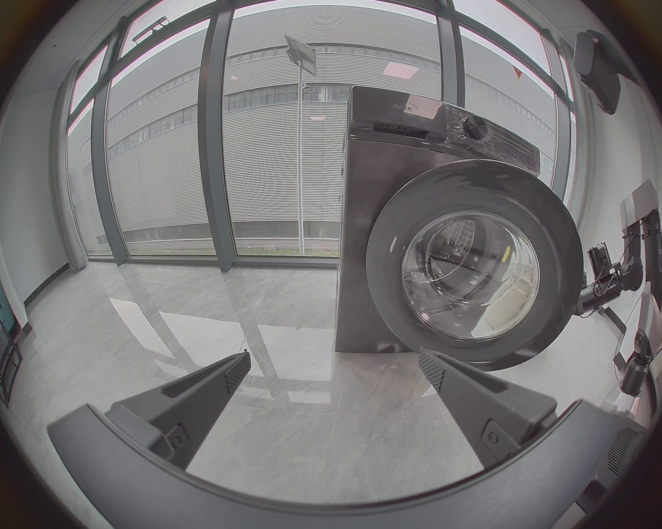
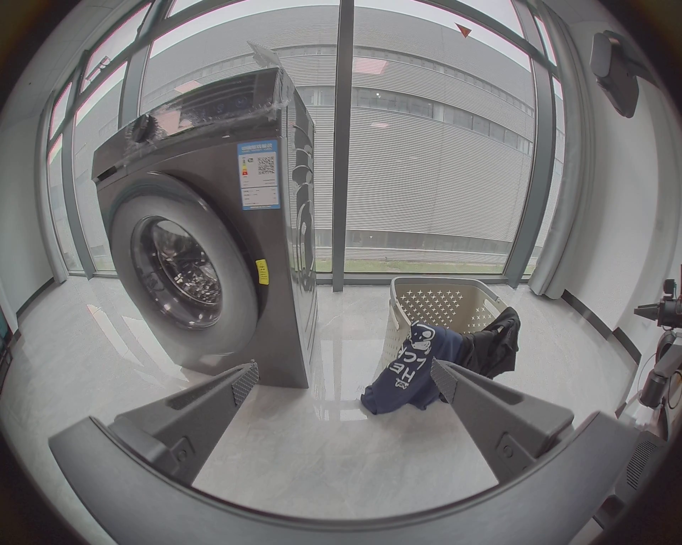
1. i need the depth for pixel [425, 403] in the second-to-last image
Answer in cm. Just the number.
48.0
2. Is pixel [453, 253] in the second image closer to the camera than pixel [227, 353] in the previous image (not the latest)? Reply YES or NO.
NO
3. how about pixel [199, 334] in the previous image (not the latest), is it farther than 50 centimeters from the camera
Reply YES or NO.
YES
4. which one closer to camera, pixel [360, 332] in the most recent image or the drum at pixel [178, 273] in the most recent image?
drum at pixel [178, 273] in the most recent image
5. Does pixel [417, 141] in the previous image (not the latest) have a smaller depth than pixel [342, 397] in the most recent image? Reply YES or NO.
YES
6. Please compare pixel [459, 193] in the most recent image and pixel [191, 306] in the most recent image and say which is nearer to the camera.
pixel [191, 306] in the most recent image
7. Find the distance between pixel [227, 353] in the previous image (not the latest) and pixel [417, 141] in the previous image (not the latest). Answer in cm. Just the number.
94.6
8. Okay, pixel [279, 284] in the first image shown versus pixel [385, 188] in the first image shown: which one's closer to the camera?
pixel [385, 188] in the first image shown
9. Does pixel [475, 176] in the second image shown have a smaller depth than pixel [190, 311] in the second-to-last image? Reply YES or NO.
NO
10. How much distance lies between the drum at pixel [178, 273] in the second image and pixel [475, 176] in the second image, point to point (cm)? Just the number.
159.0
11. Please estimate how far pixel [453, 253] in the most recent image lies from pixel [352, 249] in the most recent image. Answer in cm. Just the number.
75.2
